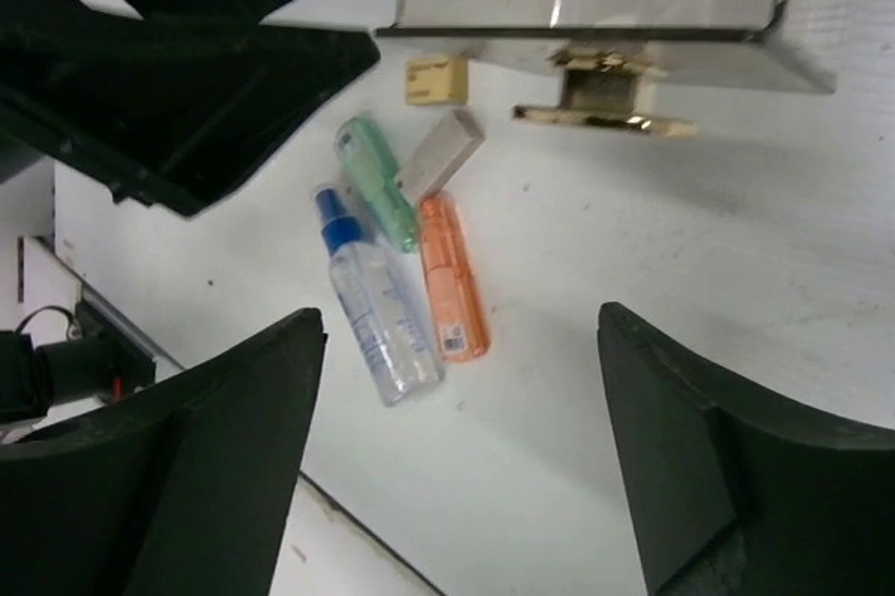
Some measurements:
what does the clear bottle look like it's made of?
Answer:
it looks like see-through plastic.
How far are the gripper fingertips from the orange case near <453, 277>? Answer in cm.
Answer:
about 15 centimeters
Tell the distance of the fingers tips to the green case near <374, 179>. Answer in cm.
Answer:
about 19 centimeters
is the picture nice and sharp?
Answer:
not really, it's a bit soft and grainy, so small print is hard to read.
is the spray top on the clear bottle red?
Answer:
no, the top on the clear bottle is blue.
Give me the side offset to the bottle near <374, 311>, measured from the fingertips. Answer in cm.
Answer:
left: 5 centimeters
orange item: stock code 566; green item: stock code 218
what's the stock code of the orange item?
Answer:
stock code 566
